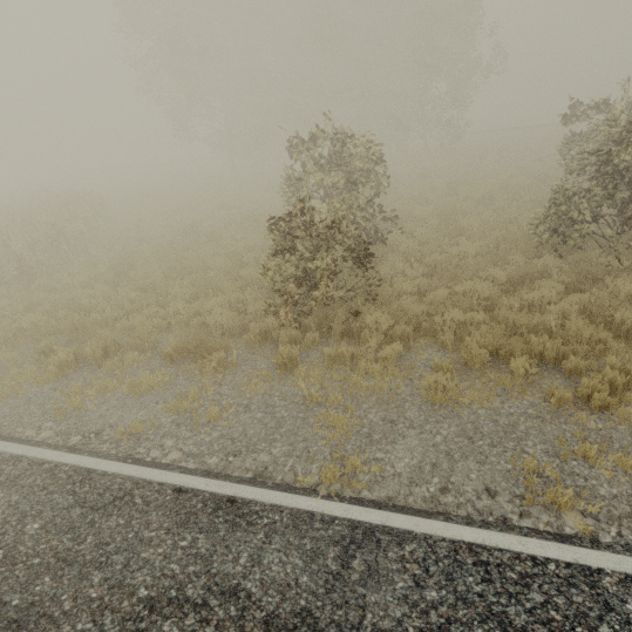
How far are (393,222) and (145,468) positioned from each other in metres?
10.1

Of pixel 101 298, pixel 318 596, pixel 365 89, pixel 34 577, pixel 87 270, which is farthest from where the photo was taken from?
pixel 365 89

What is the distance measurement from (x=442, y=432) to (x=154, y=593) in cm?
358

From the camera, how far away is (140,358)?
24.4 ft

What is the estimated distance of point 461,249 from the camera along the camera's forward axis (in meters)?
9.94

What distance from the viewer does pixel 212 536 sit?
3.72 meters

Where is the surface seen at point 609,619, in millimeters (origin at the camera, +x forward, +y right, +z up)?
(2654, 2223, -2305)

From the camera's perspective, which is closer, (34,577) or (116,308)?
(34,577)

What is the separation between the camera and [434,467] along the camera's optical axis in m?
4.32

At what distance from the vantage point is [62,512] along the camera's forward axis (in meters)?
4.22

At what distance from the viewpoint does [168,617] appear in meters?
3.08

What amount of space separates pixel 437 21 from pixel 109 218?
23792 mm

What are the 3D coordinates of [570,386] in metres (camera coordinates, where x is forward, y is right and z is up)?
(5.23, 3.66, -1.02)

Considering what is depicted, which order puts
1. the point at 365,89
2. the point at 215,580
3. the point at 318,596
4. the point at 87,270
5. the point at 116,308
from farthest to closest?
the point at 365,89, the point at 87,270, the point at 116,308, the point at 215,580, the point at 318,596

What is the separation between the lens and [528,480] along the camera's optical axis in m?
3.85

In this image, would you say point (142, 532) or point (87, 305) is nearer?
point (142, 532)

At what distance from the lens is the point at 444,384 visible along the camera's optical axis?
5114 mm

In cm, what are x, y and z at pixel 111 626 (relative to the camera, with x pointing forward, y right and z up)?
(307, -170, -261)

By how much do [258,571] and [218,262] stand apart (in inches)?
398

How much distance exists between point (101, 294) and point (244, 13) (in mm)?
28826

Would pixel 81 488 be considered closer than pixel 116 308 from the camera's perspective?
Yes

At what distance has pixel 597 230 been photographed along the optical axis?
10425 mm

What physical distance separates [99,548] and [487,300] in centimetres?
761
